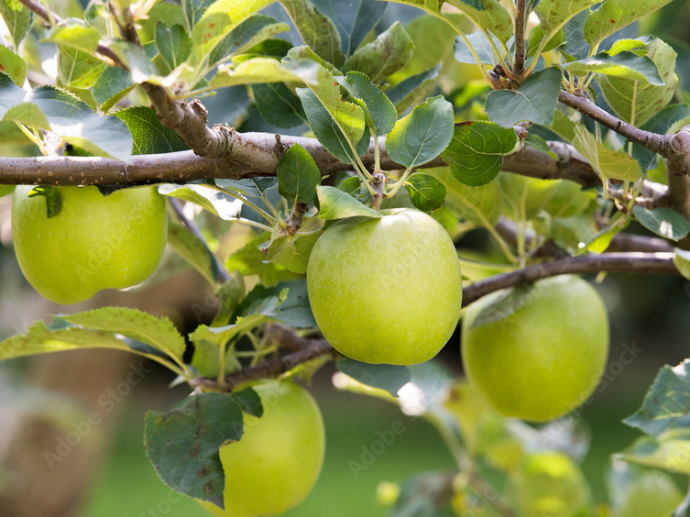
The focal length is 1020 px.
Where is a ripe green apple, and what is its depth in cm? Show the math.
Position in the image: (386, 287)
Endpoints: (327, 230), (444, 342)
Span in the image = √((444 - 327)² + (342 - 230)²) = 162 px
Real span ≈ 8.2 cm
Distance from the camera = focal length · real span / span in the image = 1020 · 8.2 / 162 = 51.6 cm
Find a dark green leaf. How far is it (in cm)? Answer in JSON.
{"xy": [58, 116], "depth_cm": 48.3}
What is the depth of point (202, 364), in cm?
64.7
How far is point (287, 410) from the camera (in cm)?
65.5
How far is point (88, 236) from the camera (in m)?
0.571
